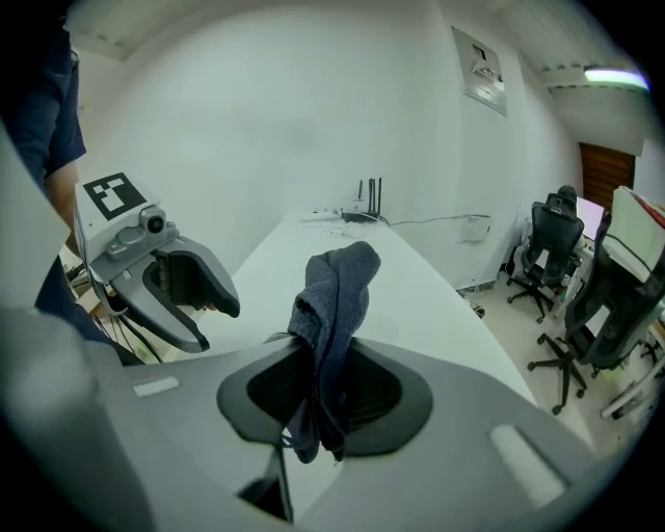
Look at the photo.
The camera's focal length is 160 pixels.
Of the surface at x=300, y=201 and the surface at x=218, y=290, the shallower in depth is the surface at x=218, y=290.
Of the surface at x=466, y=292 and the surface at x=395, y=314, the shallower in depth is the surface at x=395, y=314.
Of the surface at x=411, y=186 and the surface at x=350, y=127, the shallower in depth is the surface at x=350, y=127.
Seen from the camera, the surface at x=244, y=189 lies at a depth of 35.6 in.
